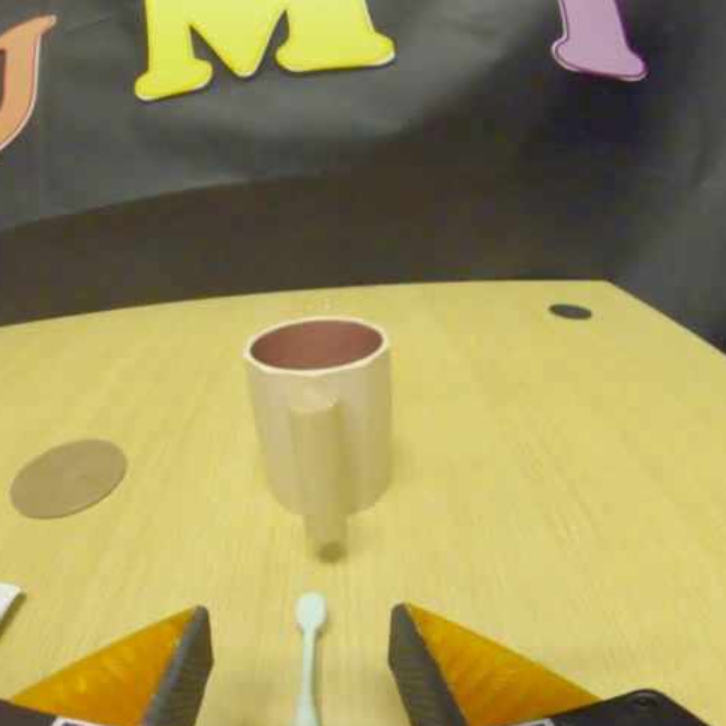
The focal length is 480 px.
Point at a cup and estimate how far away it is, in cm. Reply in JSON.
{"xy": [299, 389], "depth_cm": 21.2}
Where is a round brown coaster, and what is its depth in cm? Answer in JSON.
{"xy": [72, 474], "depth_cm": 31.2}
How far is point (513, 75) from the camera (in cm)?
42.3
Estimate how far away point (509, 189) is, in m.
0.530
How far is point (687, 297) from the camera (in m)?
0.550
